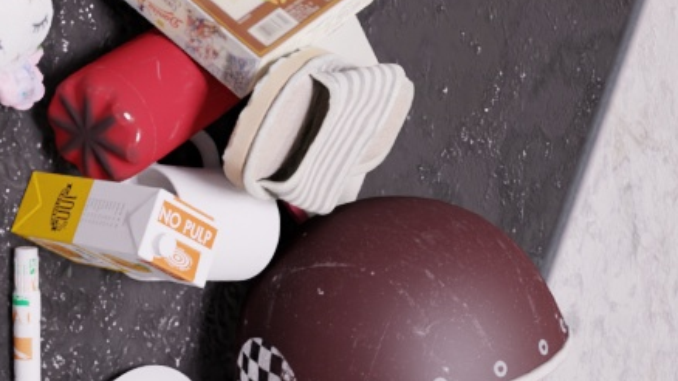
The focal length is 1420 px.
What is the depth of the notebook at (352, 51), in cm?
102.8
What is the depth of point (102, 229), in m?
0.834
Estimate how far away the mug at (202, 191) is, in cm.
94.0
